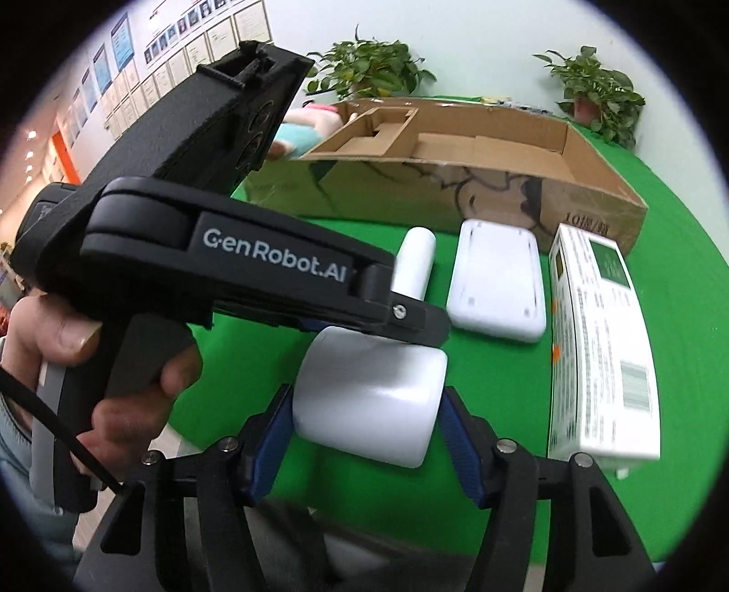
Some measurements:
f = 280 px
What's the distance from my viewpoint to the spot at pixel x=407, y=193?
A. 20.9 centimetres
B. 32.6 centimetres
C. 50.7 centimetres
A. 20.9 centimetres
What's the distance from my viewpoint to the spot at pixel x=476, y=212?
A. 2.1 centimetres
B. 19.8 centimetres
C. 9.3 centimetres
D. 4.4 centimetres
B. 19.8 centimetres
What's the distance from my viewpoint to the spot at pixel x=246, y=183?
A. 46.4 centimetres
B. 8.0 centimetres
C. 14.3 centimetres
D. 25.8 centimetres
D. 25.8 centimetres
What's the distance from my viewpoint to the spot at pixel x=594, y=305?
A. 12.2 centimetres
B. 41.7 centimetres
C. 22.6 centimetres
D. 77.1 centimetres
A. 12.2 centimetres
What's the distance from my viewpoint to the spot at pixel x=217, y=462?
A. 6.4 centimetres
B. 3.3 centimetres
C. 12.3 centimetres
A. 6.4 centimetres
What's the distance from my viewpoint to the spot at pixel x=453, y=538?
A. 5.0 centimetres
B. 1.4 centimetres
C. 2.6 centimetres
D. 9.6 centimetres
D. 9.6 centimetres
